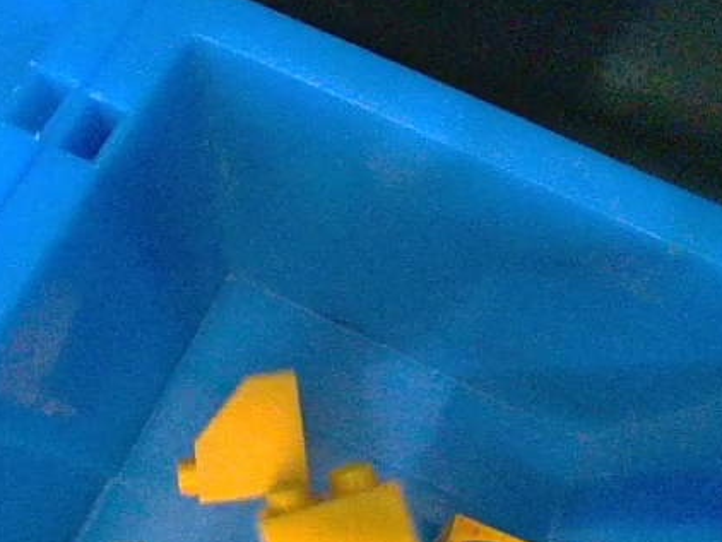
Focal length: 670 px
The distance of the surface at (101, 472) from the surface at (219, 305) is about 6.4 centimeters.
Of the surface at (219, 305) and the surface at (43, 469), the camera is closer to the surface at (43, 469).
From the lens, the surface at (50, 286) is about 10.7 centimeters away.
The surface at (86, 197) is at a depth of 10.7 centimeters.
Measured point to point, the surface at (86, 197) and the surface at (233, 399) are 9.0 centimeters apart.
